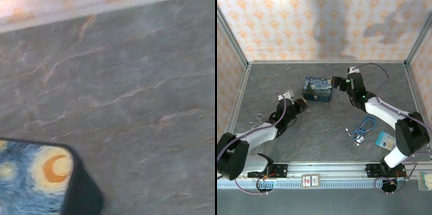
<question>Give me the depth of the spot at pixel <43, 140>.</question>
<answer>Around 0.34 m</answer>
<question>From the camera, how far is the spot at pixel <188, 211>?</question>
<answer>Around 0.27 m</answer>
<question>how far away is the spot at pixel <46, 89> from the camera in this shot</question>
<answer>Around 0.38 m</answer>
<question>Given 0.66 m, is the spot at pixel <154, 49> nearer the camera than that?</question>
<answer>Yep</answer>
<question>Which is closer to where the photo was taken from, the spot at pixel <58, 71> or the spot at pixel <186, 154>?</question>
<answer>The spot at pixel <186, 154></answer>
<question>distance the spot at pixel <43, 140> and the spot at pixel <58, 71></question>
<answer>Around 0.09 m</answer>
